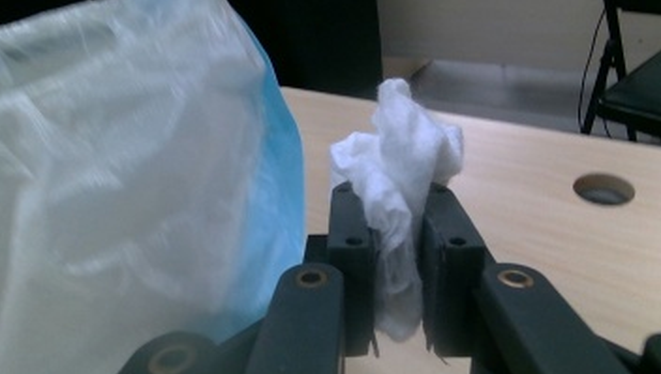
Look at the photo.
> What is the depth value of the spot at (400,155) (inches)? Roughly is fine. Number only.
4
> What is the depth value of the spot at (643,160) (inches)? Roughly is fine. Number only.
15
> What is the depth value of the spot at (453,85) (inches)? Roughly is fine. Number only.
82
